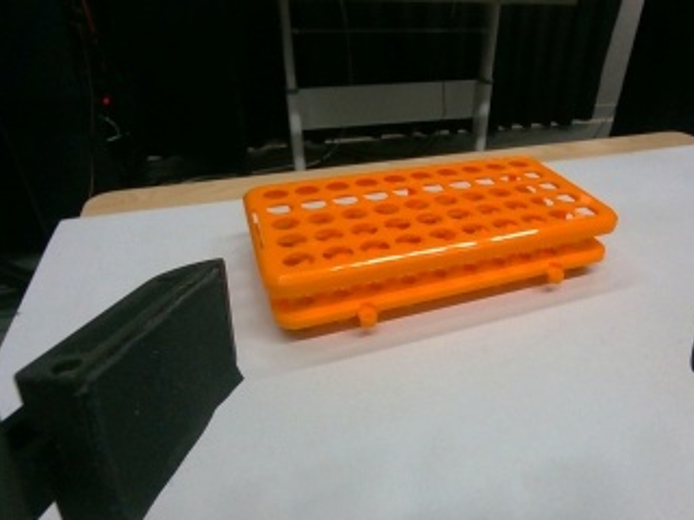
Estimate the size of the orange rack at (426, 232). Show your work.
True size ≈ 24.1 cm
Opposite edges: (258, 265), (617, 219)
Size in the image = √((617 - 258)² + (265 - 219)²) = 362 px
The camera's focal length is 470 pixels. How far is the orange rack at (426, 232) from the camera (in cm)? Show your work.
Distance = focal length · true size / size in the image = 470 · 24.1 / 362 = 31.3 cm
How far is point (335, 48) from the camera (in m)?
1.858
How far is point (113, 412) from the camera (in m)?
0.060
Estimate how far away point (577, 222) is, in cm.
32.2
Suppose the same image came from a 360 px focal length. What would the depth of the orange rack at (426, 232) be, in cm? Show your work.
Distance = focal length · true size / size in the image = 360 · 24.1 / 362 = 24.0 cm
